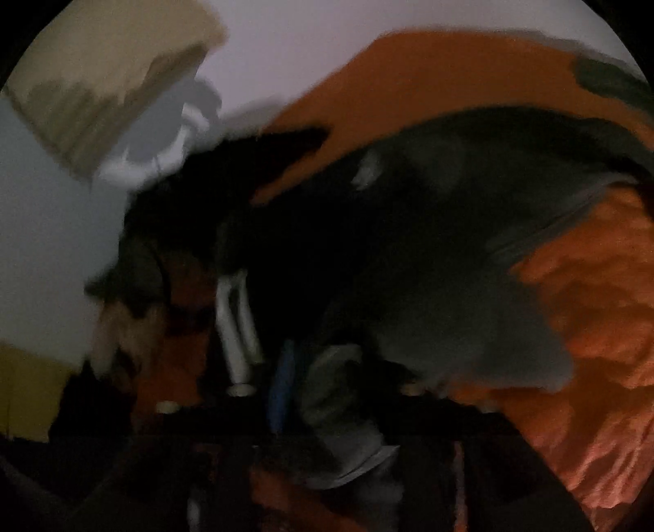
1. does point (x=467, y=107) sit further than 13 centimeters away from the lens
Yes
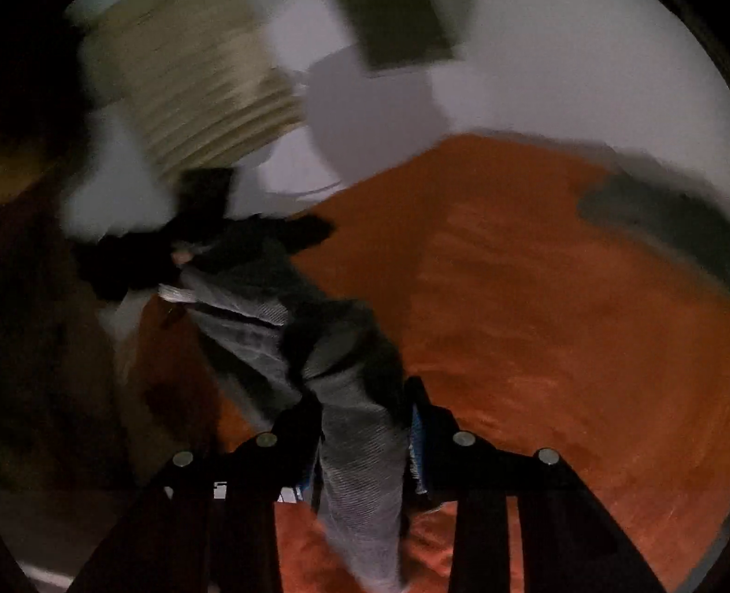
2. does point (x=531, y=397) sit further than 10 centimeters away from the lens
Yes
